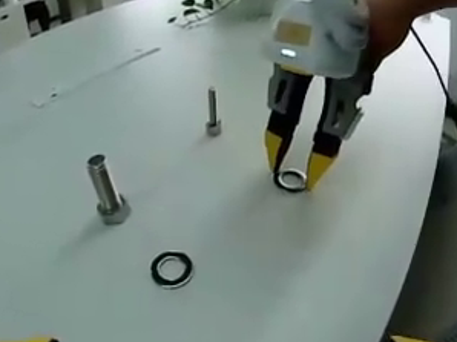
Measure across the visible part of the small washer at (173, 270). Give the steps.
Actual span ≈ 3.4 cm
Opposite edges: (151, 270), (192, 270)
Span in pixels = 192 - 151 = 41 px
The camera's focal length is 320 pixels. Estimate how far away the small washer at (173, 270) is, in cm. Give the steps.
Depth = focal length * actual span / span in pixels = 320 * 3.4 / 41 = 26.5 cm
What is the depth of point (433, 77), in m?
0.558
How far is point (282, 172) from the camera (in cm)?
33.6
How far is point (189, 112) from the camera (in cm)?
43.0
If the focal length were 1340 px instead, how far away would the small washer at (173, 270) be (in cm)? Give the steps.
Depth = focal length * actual span / span in pixels = 1340 * 3.4 / 41 = 111.1 cm
